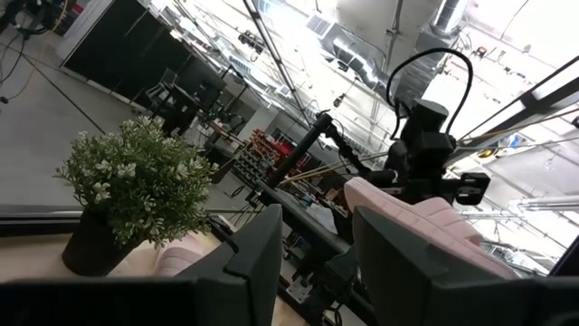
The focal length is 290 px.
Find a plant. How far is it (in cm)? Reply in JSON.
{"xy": [136, 172], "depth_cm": 34.6}
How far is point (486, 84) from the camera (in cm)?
280.6
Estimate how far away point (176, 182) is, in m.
0.377
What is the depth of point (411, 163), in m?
0.431
